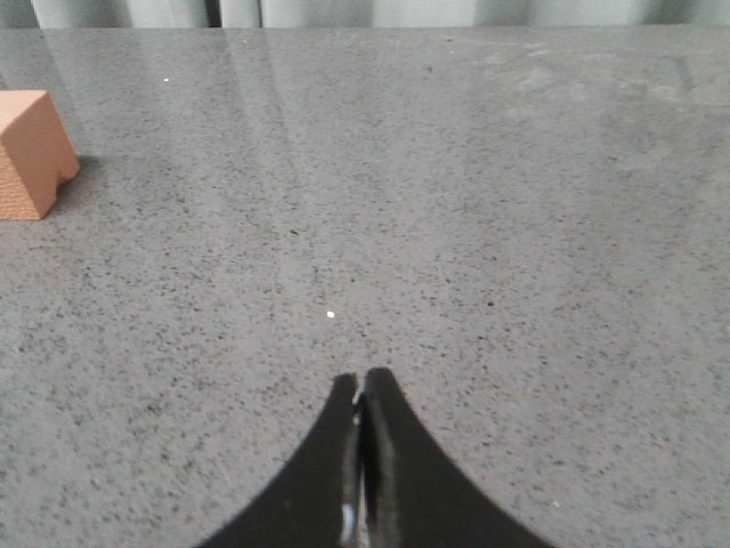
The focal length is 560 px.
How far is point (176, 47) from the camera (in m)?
0.58
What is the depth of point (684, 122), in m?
0.43
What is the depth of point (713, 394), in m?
0.25
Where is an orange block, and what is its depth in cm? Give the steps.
Position in the image: (39, 160)
Endpoints: (39, 90), (39, 218)
Size in the image = 218 - 90 = 128 px
Actual size ≈ 8.1 cm
Depth = focal length × actual size / size in the image = 560 × 8.1 / 128 = 35.4 cm
